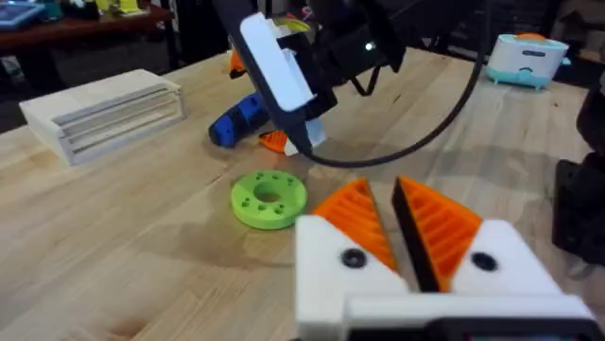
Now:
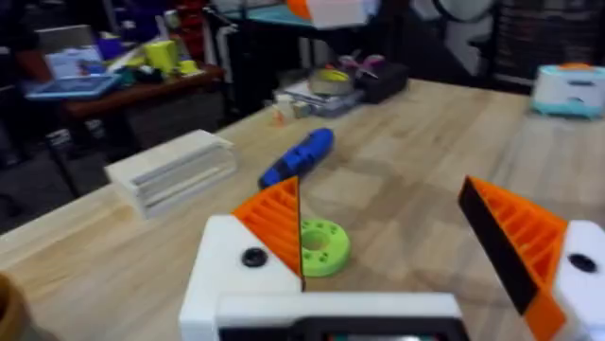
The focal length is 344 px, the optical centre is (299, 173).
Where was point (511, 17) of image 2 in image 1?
out of view
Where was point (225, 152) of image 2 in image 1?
[170, 97]
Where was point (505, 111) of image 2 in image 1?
[460, 76]
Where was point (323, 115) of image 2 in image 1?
hidden
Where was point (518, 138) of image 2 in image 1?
[472, 103]
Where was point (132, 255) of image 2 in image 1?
[54, 205]
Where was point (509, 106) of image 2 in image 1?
[465, 72]
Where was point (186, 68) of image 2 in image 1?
[126, 6]
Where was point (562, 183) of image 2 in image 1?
[511, 147]
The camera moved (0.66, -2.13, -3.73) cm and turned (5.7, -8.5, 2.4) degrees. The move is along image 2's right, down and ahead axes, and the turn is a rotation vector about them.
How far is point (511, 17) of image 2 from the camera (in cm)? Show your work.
Same point in image 1: out of view, so can't triangulate
Depth by eye: about 146.9 cm
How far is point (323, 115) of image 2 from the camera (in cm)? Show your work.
Same point in image 1: hidden, so can't triangulate
Depth by eye: about 80.7 cm
